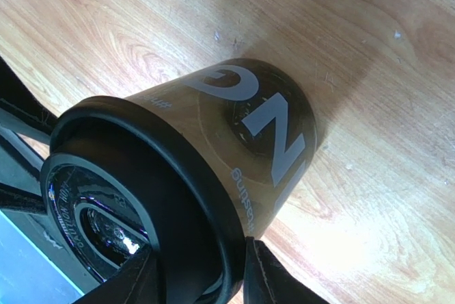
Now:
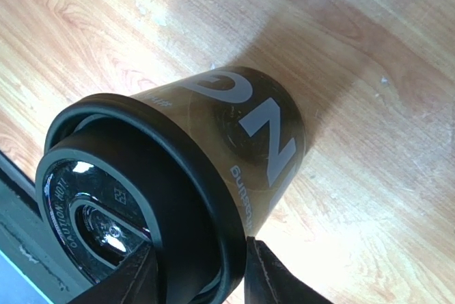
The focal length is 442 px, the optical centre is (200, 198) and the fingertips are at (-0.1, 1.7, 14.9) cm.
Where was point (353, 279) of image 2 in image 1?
[374, 256]
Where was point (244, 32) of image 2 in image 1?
out of view
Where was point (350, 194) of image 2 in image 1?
[366, 164]
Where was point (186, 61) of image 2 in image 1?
[189, 31]
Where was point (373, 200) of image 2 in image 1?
[391, 170]
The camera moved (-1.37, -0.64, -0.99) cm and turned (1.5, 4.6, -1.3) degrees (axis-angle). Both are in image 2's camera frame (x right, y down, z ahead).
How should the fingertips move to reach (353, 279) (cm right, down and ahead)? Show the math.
Match in image 1: (374, 256)
Lens distortion: small
Corrected for the turn = (374, 256) rotated by (-1.5, -4.6, 1.3) degrees = (333, 270)
Disparity in x = 333 - 353 = -20 px
Pixels from centre = 333 - 200 = 133 px
Depth = (focal length · move right - pixels from centre · move ahead) / disparity = (442 · (-1.37) - 133 · (-0.99)) / (-20) = (-605.54 - (-131.67)) / (-20) = -473.87 / (-20) = 23.7 cm
Right of the camera = (x - centre x) · depth / focal length = (353 - 200) · 23.7 / 442 = 8.2 cm
Down from the camera = (y - centre y) · depth / focal length = (279 - 198) · 23.7 / 442 = 4.3 cm
From the fingertips = (right, down, depth) - fingertips = (8.2, 4.3, 23.7) - (-0.1, 1.7, 14.9) = (8.3, 2.6, 8.8) cm
If I closed now, would that point be between the fingertips? no
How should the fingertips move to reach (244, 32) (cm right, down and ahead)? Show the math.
Match in image 1: out of view, so can't triangulate
Depth by eye ≈ 20.3 cm
Right of the camera = (x - centre x) · depth / focal length = (244 - 200) · 20.3 / 442 = 2.0 cm
Down from the camera = (y - centre y) · depth / focal length = (32 - 198) · 20.3 / 442 = -7.6 cm
From the fingertips = (right, down, depth) - fingertips = (2.0, -7.6, 20.3) - (-0.1, 1.7, 14.9) = (2.1, -9.3, 5.4) cm
If I closed now, would that point be between the fingertips? no
